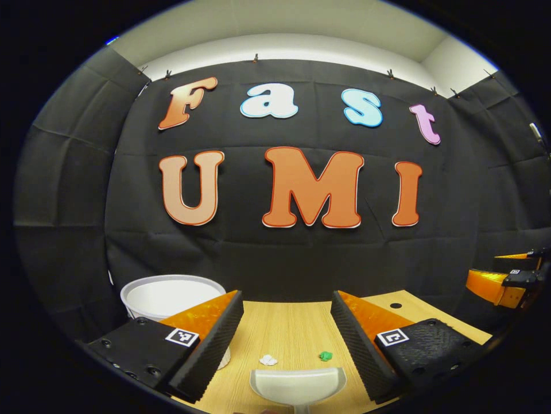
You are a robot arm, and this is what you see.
**Question:** Tell me how far into the scene the black cloth wall @ column 291, row 253 sits, measured from the camera. Measure in cm. No need to be exact.
**Answer:** roughly 65 cm

**Question:** Estimate the real-world distance between the black cloth wall @ column 291, row 253 and the spot at pixel column 170, row 272. Measure in cm. No need to be exact.
**Answer:** roughly 54 cm

**Question:** Find the distance between the spot at pixel column 170, row 272 and the camera. Measure in cm. No need to be exact.
**Answer:** roughly 67 cm

**Question:** I want to know how far the spot at pixel column 364, row 133 is from the camera. Measure in cm. No need to be exact.
**Answer:** roughly 64 cm

**Question:** Estimate how far from the lens the spot at pixel column 376, row 250 is. Measure in cm. No need to be exact.
**Answer:** roughly 63 cm

